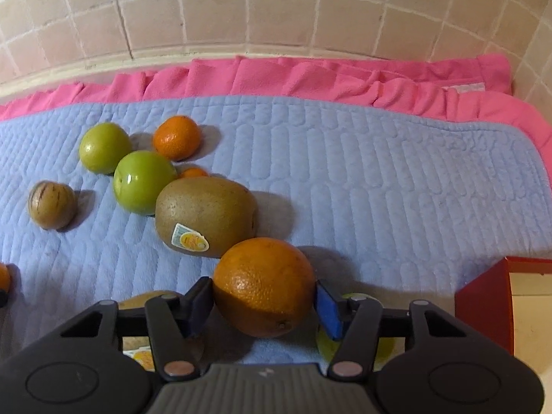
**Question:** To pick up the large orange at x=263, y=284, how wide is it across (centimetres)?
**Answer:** My estimate is 4.6 centimetres.

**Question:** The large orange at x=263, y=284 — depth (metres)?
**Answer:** Roughly 0.119 metres.

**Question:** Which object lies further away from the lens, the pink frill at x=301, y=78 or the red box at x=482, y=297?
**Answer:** The pink frill is farther.

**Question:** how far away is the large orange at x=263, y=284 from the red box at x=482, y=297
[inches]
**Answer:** roughly 5.8 inches

